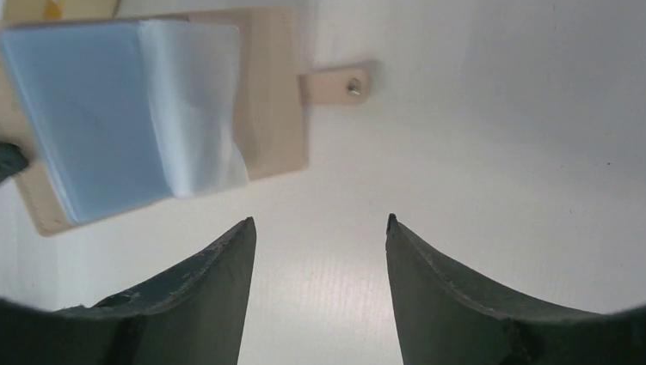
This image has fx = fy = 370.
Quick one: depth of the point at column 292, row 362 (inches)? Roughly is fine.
11

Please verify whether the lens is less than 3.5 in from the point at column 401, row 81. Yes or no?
no

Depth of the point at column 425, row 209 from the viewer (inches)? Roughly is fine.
9

